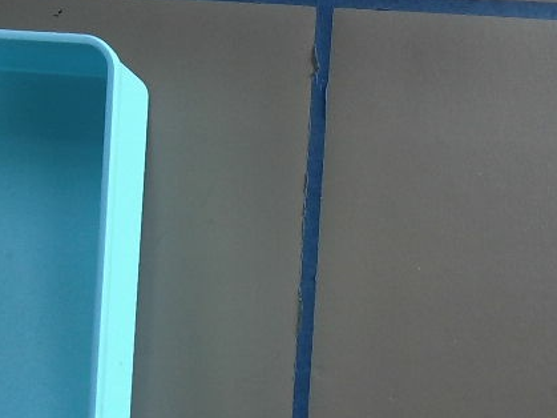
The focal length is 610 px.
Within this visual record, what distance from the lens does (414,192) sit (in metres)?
0.377

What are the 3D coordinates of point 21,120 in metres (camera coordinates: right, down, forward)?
(-0.156, -0.054, 0.375)

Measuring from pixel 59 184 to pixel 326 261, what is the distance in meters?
0.170

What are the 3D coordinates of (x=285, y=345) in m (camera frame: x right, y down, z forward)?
(0.004, 0.085, 0.390)

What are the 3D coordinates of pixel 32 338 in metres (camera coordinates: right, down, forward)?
(-0.152, 0.080, 0.389)

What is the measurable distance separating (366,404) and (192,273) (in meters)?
0.137

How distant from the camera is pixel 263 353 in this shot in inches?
15.39

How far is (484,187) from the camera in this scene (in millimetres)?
375

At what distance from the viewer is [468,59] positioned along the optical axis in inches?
14.44

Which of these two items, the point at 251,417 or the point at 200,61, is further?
the point at 251,417

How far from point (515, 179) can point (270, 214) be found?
152 millimetres

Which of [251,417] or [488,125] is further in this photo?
[251,417]

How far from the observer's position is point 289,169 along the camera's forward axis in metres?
0.377

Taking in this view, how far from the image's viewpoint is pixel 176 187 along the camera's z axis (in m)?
0.380

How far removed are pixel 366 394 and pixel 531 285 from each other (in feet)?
0.405

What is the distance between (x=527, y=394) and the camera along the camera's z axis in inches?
15.34

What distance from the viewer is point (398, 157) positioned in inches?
14.76

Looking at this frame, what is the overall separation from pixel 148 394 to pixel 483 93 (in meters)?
0.279

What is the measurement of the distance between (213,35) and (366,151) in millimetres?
117

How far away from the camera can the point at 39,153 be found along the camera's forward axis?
14.83 inches
